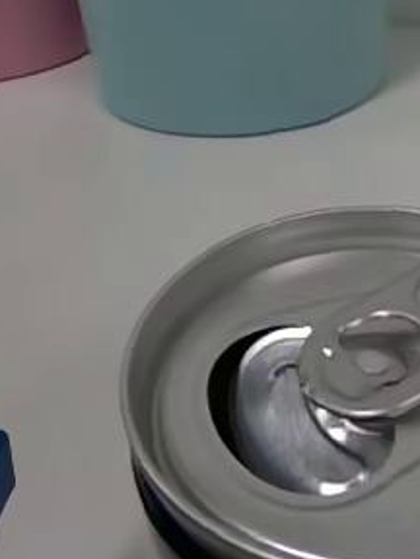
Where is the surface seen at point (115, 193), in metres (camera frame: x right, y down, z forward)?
(-0.037, -0.035, 0.309)

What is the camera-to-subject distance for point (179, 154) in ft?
1.08

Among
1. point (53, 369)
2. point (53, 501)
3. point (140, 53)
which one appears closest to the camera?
point (53, 501)

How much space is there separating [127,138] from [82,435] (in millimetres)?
172

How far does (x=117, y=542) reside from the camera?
7.20 inches

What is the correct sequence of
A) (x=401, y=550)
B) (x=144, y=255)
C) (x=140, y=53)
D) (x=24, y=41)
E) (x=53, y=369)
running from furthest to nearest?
1. (x=24, y=41)
2. (x=140, y=53)
3. (x=144, y=255)
4. (x=53, y=369)
5. (x=401, y=550)

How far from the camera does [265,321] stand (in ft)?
0.29

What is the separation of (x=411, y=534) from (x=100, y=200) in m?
0.25

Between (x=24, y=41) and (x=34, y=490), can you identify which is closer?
(x=34, y=490)

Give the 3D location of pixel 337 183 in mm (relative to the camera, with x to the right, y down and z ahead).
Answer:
(50, -38, 297)

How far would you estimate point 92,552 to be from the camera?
0.595ft

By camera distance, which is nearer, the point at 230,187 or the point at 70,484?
the point at 70,484

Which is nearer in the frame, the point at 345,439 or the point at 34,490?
the point at 345,439

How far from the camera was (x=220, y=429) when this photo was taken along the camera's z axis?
0.253ft

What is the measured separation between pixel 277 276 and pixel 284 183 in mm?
212

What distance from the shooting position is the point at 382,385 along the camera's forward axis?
0.08 meters

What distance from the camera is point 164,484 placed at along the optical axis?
7.1 centimetres

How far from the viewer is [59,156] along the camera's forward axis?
341 mm

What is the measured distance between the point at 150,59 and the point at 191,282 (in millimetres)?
254

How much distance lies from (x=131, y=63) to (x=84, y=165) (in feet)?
0.16

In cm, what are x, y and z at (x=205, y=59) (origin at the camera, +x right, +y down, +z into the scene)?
(-0.2, -9.2, 31.7)

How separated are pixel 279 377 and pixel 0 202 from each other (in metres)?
0.25

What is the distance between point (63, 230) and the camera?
0.29 meters
